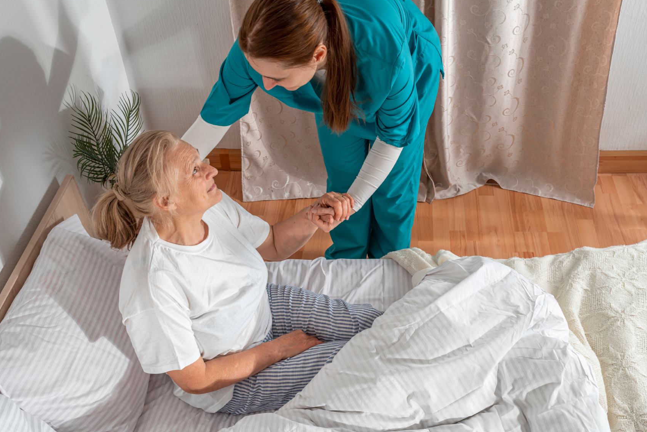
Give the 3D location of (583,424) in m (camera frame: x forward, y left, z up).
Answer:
(1.09, -0.51, -0.41)

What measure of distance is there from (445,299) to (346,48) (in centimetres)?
63

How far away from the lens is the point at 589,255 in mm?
1541

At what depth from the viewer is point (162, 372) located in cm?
121

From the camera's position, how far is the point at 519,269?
1.56m

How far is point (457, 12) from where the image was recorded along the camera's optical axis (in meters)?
2.21

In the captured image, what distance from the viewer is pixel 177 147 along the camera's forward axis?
4.14ft

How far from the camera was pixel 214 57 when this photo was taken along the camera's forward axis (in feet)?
7.91

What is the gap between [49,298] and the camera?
134cm

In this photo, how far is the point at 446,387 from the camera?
3.86ft

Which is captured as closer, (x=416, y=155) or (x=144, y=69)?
(x=416, y=155)

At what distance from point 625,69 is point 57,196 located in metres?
2.23

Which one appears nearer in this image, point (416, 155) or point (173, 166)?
point (173, 166)

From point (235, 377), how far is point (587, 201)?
1.87 meters

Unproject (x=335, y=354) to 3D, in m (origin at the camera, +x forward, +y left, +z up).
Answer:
(1.37, -0.03, -0.34)

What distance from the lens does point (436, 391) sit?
117 centimetres

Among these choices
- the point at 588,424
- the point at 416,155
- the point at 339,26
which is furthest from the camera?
the point at 416,155

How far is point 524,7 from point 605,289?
126 centimetres

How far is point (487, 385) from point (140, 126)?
1650mm

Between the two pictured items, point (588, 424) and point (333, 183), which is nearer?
point (588, 424)

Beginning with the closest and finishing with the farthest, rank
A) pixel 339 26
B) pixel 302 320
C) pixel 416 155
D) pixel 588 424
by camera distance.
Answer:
pixel 588 424 < pixel 339 26 < pixel 302 320 < pixel 416 155

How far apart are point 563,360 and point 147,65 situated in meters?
2.03

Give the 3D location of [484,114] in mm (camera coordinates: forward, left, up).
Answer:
(2458, -713, 449)
